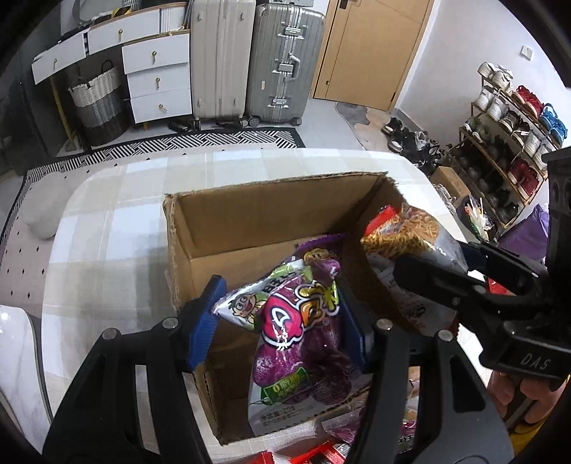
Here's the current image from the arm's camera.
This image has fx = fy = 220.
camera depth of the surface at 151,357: 55 mm
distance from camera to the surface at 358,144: 1535 mm
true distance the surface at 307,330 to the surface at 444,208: 532 mm
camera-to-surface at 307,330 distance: 94 mm
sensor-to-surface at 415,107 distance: 1851 mm
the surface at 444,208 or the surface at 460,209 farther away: the surface at 460,209
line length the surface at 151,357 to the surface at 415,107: 2724 mm
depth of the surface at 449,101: 1398 mm
